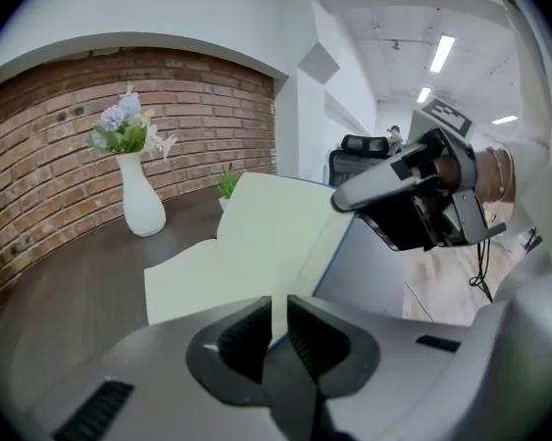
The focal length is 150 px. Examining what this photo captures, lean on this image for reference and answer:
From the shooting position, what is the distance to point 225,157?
762 mm

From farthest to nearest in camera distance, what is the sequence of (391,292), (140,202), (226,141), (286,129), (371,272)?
(286,129)
(226,141)
(140,202)
(371,272)
(391,292)

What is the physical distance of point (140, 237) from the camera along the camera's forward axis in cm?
30.1

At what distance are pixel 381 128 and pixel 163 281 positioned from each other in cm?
625.0

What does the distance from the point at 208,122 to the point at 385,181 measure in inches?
31.85

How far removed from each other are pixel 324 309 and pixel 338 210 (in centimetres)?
9.2

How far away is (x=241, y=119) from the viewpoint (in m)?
0.762

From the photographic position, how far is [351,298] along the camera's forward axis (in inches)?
6.46

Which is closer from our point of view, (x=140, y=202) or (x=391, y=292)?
(x=391, y=292)

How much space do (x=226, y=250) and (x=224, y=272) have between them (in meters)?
0.052

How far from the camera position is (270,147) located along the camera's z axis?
39.35 inches

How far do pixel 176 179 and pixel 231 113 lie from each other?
1.542 feet

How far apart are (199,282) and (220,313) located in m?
0.128

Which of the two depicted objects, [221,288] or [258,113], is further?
[258,113]

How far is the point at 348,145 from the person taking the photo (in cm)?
102.0

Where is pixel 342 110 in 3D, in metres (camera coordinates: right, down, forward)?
(0.873, -1.466, 1.603)

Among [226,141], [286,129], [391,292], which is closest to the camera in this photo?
[391,292]

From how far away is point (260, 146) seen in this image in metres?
0.928

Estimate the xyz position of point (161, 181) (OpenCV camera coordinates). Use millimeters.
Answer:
(-494, -171, 538)

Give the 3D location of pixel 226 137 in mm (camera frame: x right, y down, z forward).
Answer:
(-266, -454, 729)

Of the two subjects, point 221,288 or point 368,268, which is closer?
point 221,288

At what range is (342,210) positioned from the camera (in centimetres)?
13.4

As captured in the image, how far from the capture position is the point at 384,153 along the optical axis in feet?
2.883
